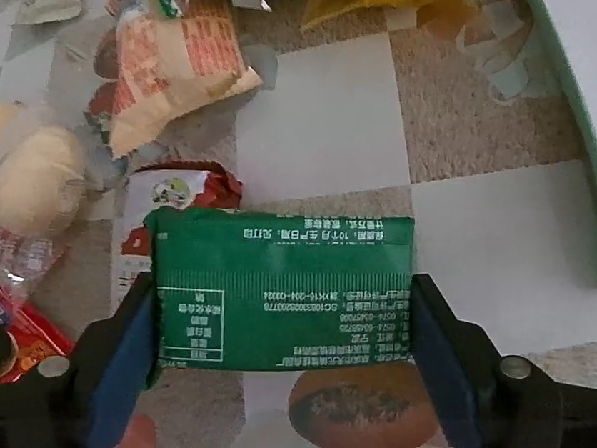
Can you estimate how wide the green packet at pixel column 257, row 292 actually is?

4.0 centimetres

